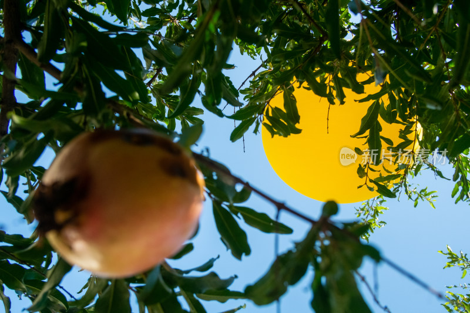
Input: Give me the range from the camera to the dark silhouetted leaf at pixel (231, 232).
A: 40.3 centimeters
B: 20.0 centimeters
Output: A
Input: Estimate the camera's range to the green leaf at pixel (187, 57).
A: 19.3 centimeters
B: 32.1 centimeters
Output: B
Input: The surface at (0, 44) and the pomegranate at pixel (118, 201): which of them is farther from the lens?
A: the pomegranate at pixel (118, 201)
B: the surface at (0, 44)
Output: B
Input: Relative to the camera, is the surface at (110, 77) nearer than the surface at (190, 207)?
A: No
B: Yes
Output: A
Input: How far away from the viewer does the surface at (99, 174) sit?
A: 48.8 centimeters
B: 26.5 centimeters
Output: B
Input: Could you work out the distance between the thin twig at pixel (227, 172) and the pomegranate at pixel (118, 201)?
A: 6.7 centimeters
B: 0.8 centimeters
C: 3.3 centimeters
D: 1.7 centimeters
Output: A
